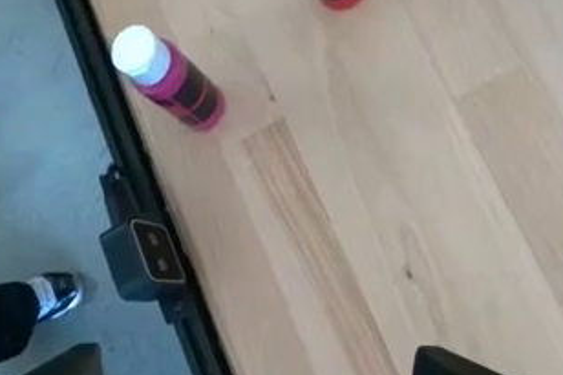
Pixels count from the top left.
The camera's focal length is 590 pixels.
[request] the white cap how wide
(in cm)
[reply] About 3.3cm across.
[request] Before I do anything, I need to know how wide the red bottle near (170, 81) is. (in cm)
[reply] Somewhere near 3.0cm.
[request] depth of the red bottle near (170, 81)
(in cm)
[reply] I'd estimate 33.9cm.
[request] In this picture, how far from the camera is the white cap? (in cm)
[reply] The camera is 31.9cm from the white cap.
